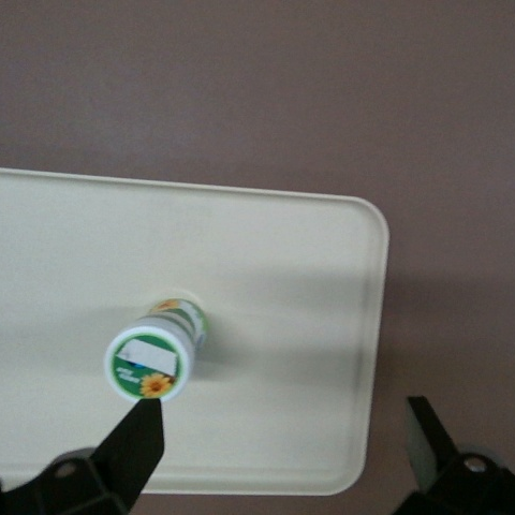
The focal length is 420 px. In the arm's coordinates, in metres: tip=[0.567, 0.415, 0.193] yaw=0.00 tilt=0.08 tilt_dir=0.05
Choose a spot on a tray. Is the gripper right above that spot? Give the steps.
Tray: pixel (287, 269)
Going straight down, the gripper lands at: (281, 291)
Offset right in the image ≈ 0.005 m
Offset up in the image ≈ 0.019 m
Image right, in the arm's axes = (cos(yaw), sin(yaw)) = (cos(0.00), sin(0.00)) = (1.000, 0.000)
Image up, in the arm's axes = (-sin(yaw), cos(yaw)) = (0.000, 1.000)
Move = offset right · image right + offset up · image up = 0.005 · (1.000, 0.000) + 0.019 · (0.000, 1.000) = (0.005, 0.019) m
New position = tip + move = (0.567, 0.415) + (0.005, 0.019) = (0.572, 0.434) m
Length of the move = √(0.005² + 0.019²) = 0.01965 m
Lined up (within 0.02 m)? 0.01965 < 0.02, so yes
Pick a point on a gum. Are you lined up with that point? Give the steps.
Gum: pixel (148, 366)
Going straight down, the gripper lands at: (281, 291)
Offset right in the image ≈ -0.084 m
Offset up in the image ≈ -0.024 m
Image right, in the arm's axes = (cos(yaw), sin(yaw)) = (cos(0.00), sin(0.00)) = (1.000, 0.000)
Image up, in the arm's axes = (-sin(yaw), cos(yaw)) = (0.000, 1.000)
Move = offset right · image right + offset up · image up = -0.084 · (1.000, 0.000) + (-0.024) · (0.000, 1.000) = (-0.084, -0.024) m
New position = tip + move = (0.567, 0.415) + (-0.084, -0.024) = (0.483, 0.391) m
Length of the move = √((-0.084)² + (-0.024)²) = 0.087 m
Lined up (within 0.02 m)? 0.087 ≥ 0.02, so no
